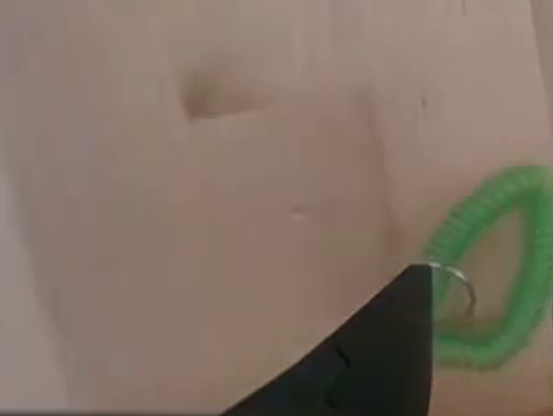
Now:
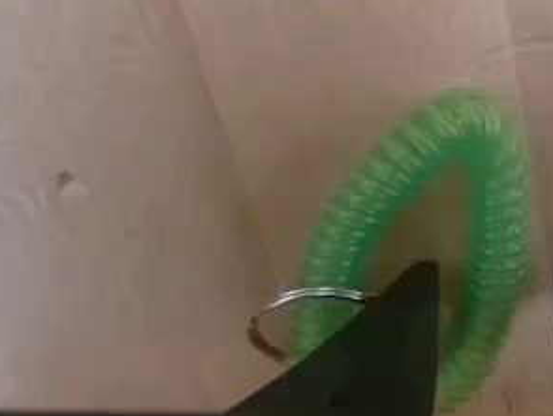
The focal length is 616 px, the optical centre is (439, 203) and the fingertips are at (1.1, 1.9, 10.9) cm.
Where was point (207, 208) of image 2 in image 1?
[372, 230]
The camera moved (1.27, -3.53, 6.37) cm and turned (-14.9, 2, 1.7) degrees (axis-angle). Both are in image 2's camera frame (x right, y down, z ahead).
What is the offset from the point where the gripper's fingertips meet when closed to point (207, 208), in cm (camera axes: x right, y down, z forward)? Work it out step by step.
Same point in image 1: (372, 230)
Lens distortion: small
Corrected for the turn = (372, 230) rotated by (14.9, -2, -1.7) degrees = (347, 70)
Shift in x = 347 − 207 = 140 px
Pixels from centre = 347 − 439 = -92 px
Depth = (focal length × move right − pixels from centre × move ahead) ÷ shift = (616 × 1.27 − (-92) × 6.37) ÷ 140 = (782.32 − (-586.04)) ÷ 140 = 1368.36 ÷ 140 = 9.8 cm
Right of the camera = (x − centre x) × depth ÷ focal length = (207 − 439) × 9.8 ÷ 616 = -3.7 cm
Down from the camera = (y − centre y) × depth ÷ focal length = (208 − 203) × 9.8 ÷ 616 = 0.1 cm
Offset = (right, down, depth) − fingertips = (-3.7, 0.1, 9.8) − (1.1, 1.9, 10.9) = (-4.8, -1.8, -1.1) cm
Between the fingers? no
